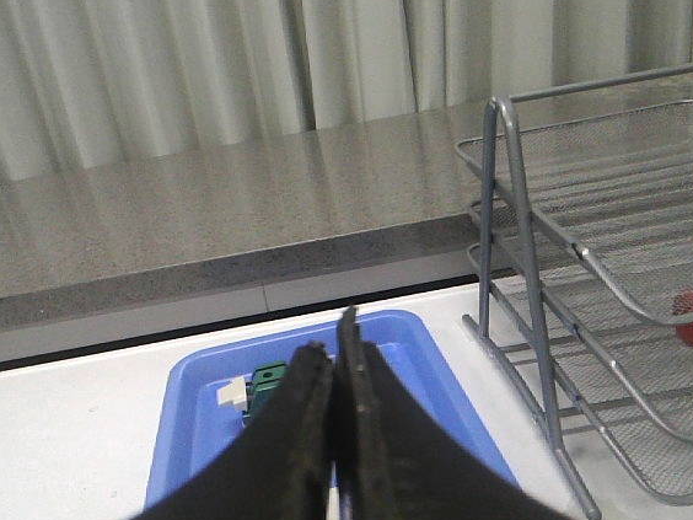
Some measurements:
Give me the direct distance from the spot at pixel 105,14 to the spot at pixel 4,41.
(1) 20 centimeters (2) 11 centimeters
(1)
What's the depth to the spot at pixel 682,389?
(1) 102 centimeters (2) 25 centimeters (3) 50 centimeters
(3)
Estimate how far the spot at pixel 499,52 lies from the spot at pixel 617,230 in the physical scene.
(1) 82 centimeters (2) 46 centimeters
(1)
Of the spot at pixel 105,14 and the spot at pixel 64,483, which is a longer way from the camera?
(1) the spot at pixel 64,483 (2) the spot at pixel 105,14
(2)
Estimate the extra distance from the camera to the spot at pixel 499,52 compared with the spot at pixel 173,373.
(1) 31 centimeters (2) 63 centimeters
(2)
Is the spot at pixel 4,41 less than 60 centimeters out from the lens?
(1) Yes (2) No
(2)
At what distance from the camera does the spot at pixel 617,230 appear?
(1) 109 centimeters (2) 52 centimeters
(2)
